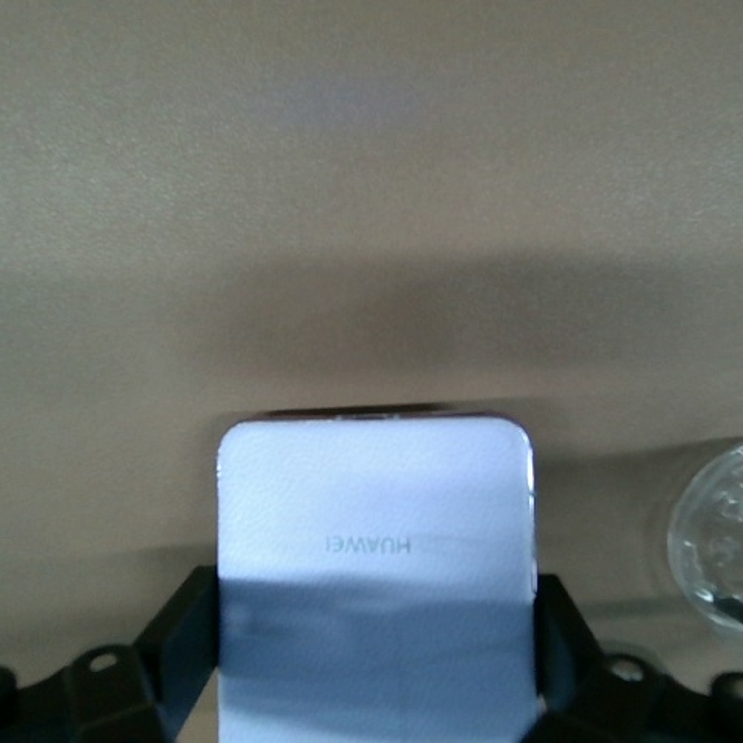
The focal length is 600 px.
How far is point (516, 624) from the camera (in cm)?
13.5
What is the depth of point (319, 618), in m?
0.14
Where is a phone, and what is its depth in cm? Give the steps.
Location: (376, 548)
Opposite edges: (219, 578), (534, 578)
Apparent size = 534 - 219 = 315 px
True size ≈ 7.3 cm
Depth = focal length · true size / apparent size = 600 · 7.3 / 315 = 13.9 cm
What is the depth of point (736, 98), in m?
0.15
